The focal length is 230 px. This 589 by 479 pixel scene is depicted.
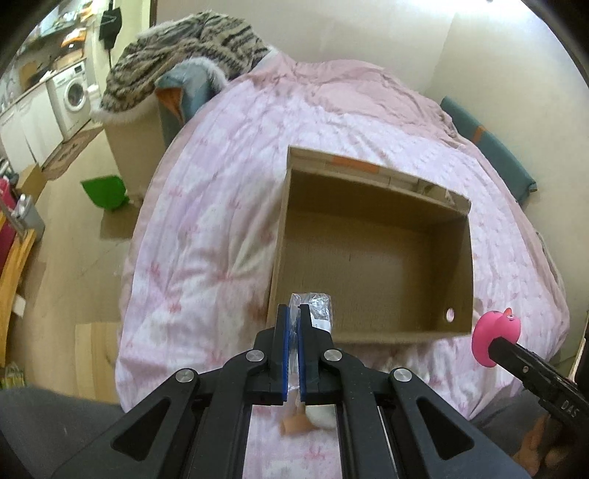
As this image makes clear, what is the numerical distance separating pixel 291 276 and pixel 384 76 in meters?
1.519

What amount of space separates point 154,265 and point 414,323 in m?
0.425

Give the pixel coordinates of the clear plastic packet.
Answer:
(316, 307)

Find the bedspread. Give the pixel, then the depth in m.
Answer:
[206,235], 0.337 m

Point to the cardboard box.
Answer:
[372, 335]

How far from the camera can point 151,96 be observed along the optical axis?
1.457 feet

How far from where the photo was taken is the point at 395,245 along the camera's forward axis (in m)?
0.355

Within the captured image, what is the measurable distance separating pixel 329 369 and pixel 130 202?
1.233m

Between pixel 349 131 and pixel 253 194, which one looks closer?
pixel 253 194

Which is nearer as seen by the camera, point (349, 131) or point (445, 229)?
point (445, 229)

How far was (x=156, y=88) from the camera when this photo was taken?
313 mm

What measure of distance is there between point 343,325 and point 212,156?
0.382 m

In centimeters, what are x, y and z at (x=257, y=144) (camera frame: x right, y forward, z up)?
(-8.0, 49.1, 25.1)

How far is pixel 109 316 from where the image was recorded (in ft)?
2.188

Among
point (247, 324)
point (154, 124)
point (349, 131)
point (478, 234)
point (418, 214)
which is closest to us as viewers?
point (247, 324)

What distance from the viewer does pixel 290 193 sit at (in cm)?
30.5

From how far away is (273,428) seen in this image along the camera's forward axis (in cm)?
21.1

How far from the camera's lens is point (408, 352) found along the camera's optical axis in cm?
29.1

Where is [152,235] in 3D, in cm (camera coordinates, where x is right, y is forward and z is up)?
(-21.9, 30.7, 2.3)

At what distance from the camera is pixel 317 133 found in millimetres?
606
